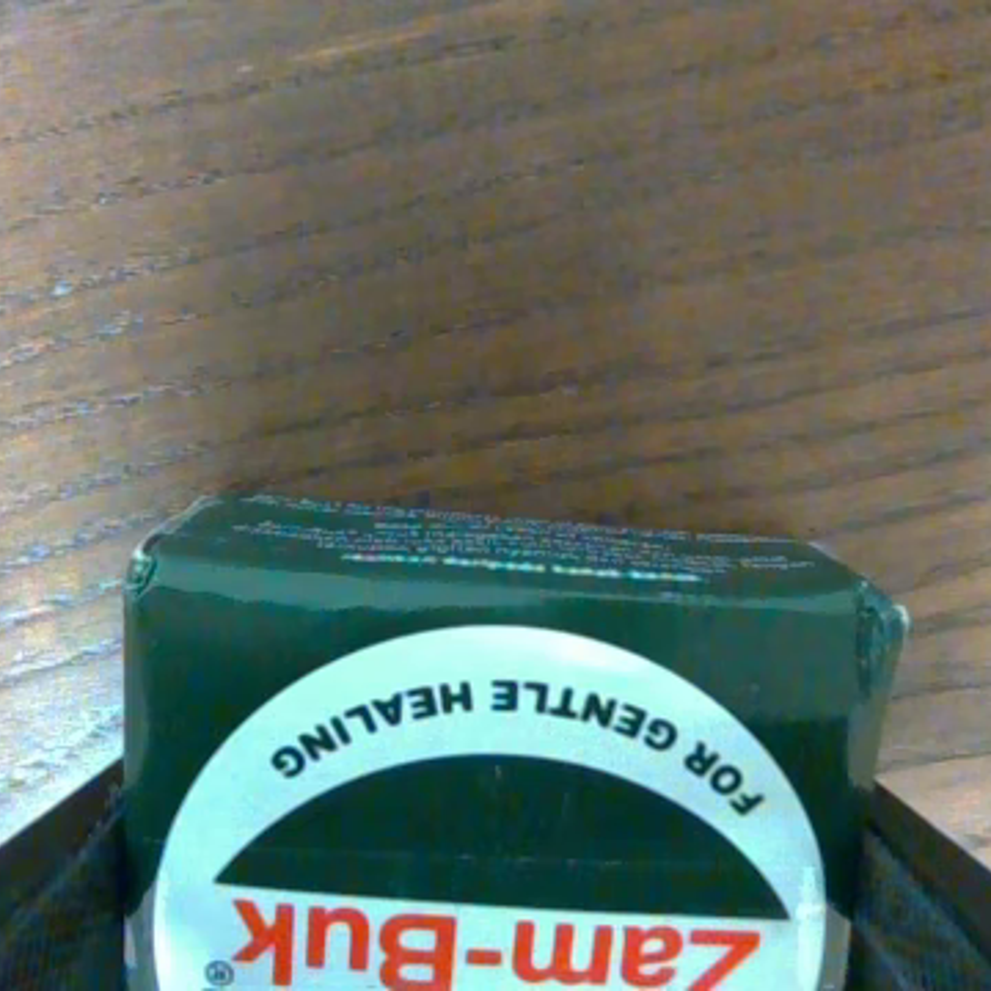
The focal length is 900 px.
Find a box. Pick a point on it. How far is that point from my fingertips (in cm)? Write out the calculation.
Where the fingertips would meet: at (485, 819), depth ≈ 9.5 cm
Box: at (505, 730), depth ≈ 6.8 cm
Forward = object depth - fingertip depth = 6.8 - 9.5 = -2.7 cm
Right of the fingertips ≈ 0.2 cm
Down from the fingertips ≈ -1.7 cm
Distance = sqrt(forward^2 + right^2 + down^2) = sqrt((-2.7)^2 + 0.2^2 + (-1.7)^2) = 3.2 cm
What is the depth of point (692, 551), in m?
0.085
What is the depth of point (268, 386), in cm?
9.2
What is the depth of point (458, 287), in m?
0.090
